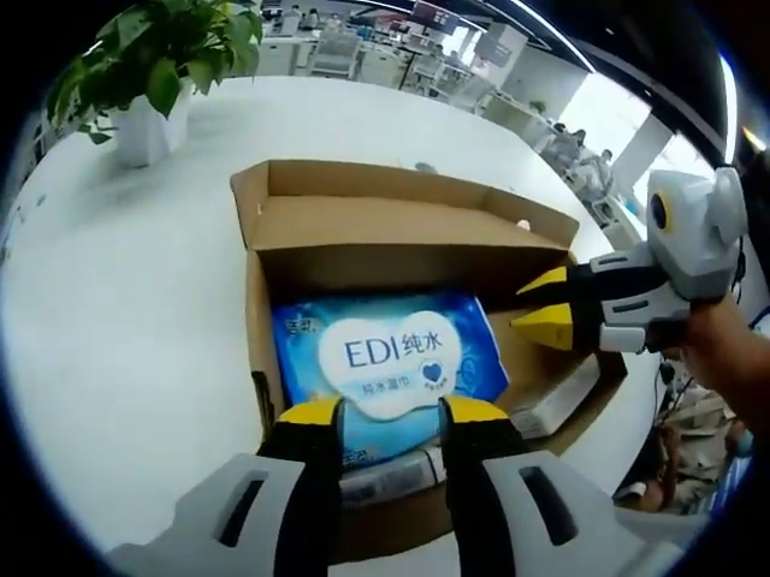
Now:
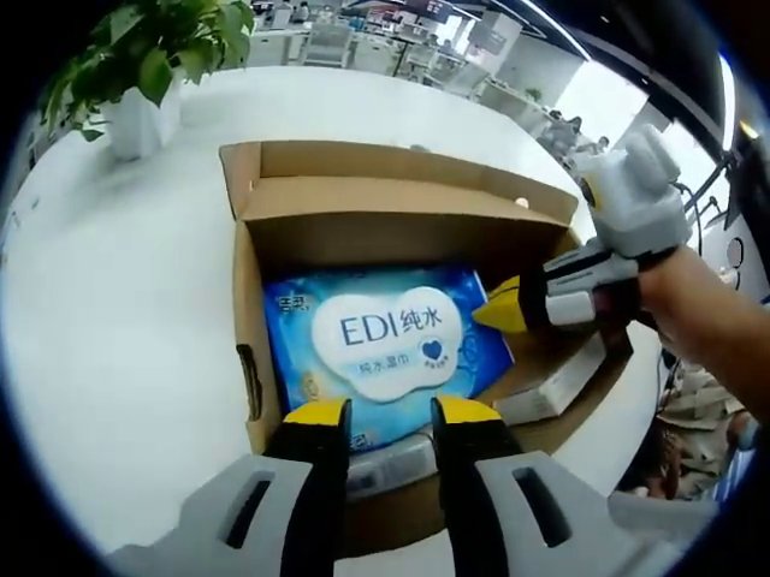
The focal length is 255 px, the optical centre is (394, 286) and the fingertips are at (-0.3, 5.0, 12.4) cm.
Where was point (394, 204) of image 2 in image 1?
[398, 234]
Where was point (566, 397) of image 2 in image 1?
[558, 418]
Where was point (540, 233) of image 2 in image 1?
[541, 259]
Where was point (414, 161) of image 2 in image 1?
[419, 183]
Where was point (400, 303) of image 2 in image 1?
[402, 327]
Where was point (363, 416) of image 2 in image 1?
[365, 433]
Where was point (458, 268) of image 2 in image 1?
[460, 293]
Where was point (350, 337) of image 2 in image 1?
[354, 359]
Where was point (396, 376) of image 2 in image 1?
[397, 397]
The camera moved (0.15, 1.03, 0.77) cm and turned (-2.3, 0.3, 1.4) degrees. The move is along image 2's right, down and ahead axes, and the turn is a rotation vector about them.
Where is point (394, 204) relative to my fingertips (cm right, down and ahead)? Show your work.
Same point in image 1: (398, 234)
Lens distortion: too large to triangulate
Estimated depth ~ 15.0 cm
Right of the camera ~ 0.0 cm
Down from the camera ~ -5.0 cm
Offset = (right, down, depth) - fingertips = (0.0, -5.0, 15.0) - (-0.3, 5.0, 12.4) = (0.3, -10.0, 2.6) cm
Between the fingers? no
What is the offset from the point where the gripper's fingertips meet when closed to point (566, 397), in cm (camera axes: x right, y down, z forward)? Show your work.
Same point in image 1: (558, 418)
Lens distortion: too large to triangulate
Estimated depth ~ 13.7 cm
Right of the camera ~ 12.2 cm
Down from the camera ~ 7.9 cm
Offset = (right, down, depth) - fingertips = (12.2, 7.9, 13.7) - (-0.3, 5.0, 12.4) = (12.5, 2.9, 1.3) cm
Between the fingers? no
